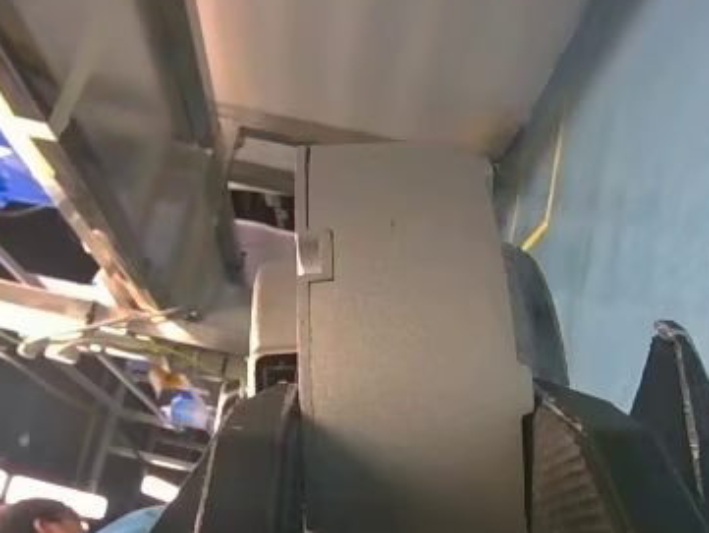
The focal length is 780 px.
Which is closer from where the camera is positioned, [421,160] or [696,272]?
[421,160]

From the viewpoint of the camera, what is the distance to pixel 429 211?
0.336ft

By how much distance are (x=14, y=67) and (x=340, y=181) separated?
1.465 feet

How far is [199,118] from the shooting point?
96.3cm

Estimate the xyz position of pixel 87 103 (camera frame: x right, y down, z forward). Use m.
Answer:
(-0.212, -0.128, 0.611)

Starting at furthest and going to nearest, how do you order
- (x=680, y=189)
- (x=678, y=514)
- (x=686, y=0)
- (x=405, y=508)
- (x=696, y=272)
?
(x=686, y=0), (x=680, y=189), (x=696, y=272), (x=405, y=508), (x=678, y=514)

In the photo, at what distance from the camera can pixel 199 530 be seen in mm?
67

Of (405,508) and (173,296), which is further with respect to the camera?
(173,296)

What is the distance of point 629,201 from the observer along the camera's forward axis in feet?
1.73

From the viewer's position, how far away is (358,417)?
89mm

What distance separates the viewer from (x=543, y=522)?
84mm

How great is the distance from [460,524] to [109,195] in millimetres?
686

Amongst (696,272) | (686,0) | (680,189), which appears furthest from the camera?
(686,0)

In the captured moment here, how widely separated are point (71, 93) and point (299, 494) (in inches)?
21.77

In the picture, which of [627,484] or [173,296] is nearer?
[627,484]

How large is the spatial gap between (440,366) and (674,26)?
510 millimetres

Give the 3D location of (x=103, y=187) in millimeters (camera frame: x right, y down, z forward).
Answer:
(-231, -71, 706)

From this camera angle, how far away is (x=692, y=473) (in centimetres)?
9.4

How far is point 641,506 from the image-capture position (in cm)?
6.7

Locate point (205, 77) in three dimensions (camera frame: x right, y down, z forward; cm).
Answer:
(-17.3, -21.6, 90.3)

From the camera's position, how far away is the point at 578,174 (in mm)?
711

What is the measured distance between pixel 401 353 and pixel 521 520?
0.02m

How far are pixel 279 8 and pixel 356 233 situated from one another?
882mm
